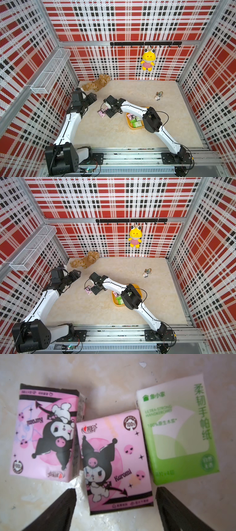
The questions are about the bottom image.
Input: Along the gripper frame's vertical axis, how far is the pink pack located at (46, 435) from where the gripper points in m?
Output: up by 0.05 m
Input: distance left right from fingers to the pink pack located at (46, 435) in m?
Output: left by 0.06 m
